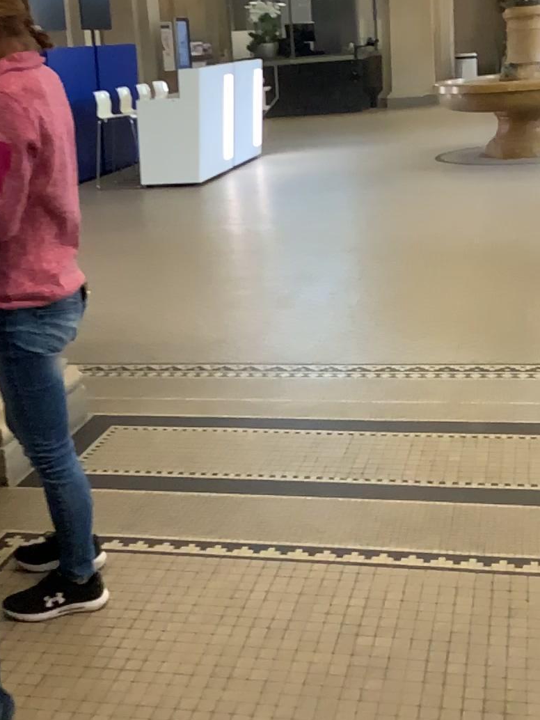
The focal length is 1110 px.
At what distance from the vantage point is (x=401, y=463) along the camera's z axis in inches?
147

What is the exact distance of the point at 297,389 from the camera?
178 inches

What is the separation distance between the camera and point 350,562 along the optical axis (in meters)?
3.11

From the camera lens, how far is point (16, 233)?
8.28ft

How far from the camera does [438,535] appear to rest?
3195 mm

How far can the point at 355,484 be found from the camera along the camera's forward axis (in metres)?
3.62

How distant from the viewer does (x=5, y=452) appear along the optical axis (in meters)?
3.61

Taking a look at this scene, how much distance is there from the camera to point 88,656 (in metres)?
2.69

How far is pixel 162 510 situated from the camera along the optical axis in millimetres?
3509
